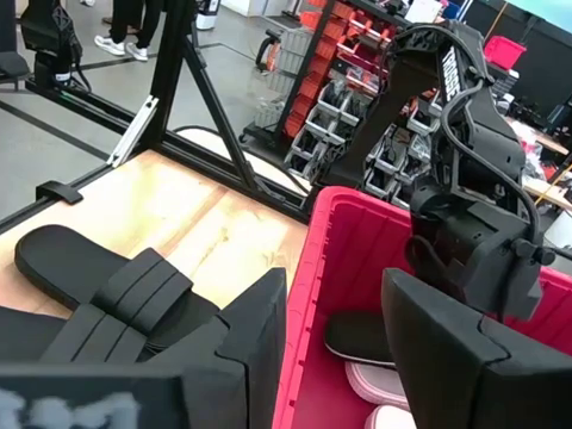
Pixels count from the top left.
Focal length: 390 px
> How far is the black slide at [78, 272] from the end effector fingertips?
0.431 m.
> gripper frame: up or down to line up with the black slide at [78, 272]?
Down.
